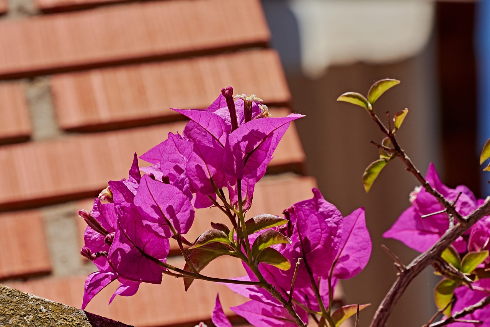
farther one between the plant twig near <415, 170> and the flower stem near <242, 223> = the plant twig
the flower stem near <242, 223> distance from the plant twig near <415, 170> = 12 centimetres
